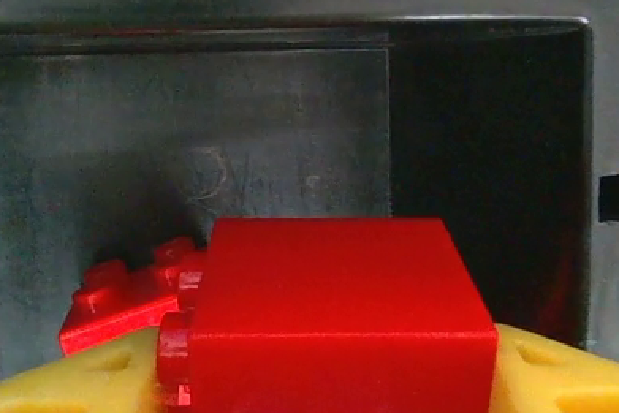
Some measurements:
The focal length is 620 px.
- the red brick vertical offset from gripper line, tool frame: up 1.3 centimeters
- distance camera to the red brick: 7.6 centimeters
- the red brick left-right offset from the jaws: right 0.2 centimeters
